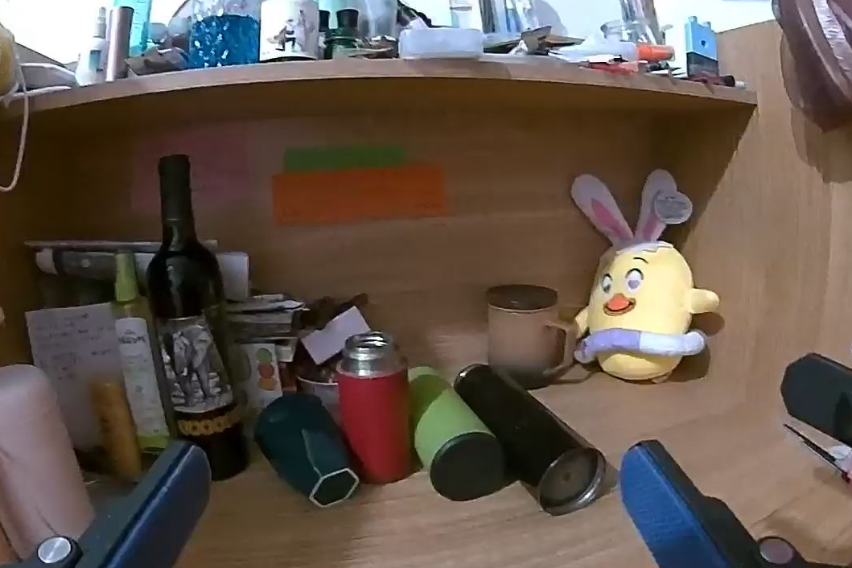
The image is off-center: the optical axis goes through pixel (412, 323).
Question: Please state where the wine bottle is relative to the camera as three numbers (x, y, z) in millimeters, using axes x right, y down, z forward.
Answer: (-189, 21, 387)

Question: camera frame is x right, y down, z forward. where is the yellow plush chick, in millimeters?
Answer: (272, 11, 552)

